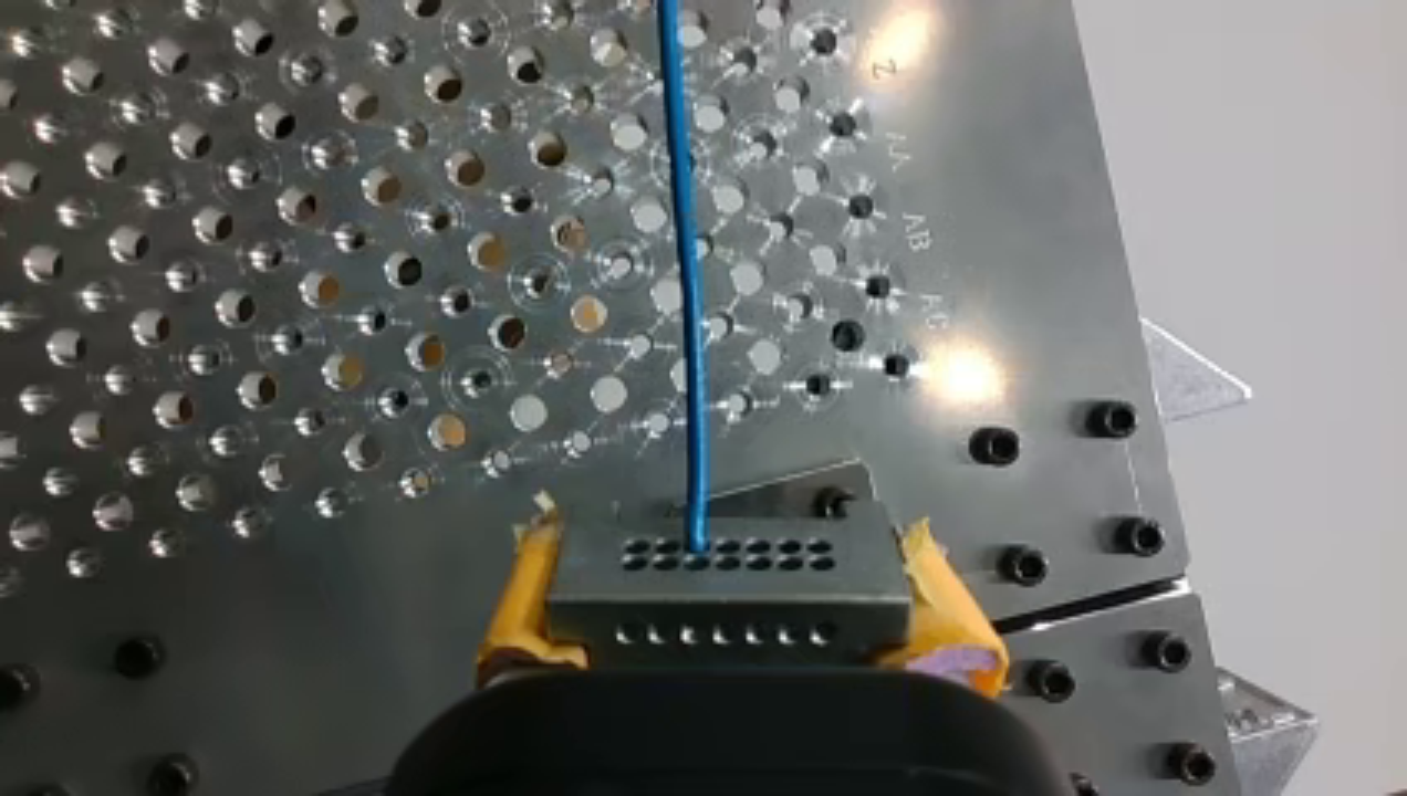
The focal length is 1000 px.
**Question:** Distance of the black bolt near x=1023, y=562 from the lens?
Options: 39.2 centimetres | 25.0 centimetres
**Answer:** 25.0 centimetres

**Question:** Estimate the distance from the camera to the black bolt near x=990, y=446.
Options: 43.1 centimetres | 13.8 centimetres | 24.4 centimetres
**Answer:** 24.4 centimetres

